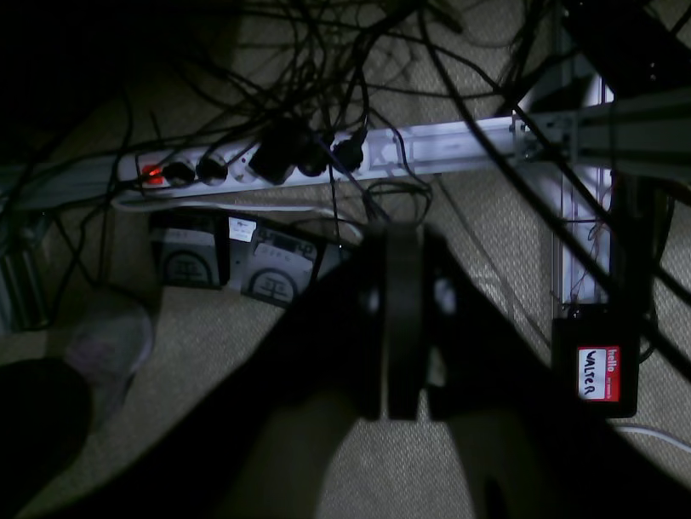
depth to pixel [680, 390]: 629 mm
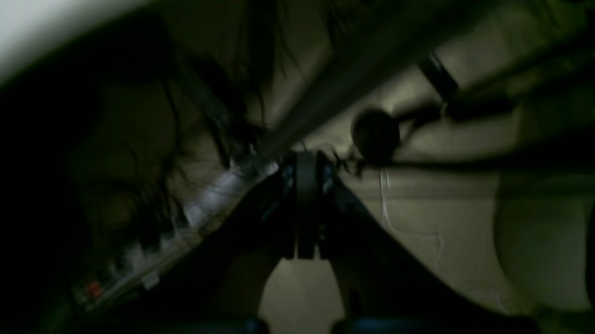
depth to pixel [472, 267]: 494 mm
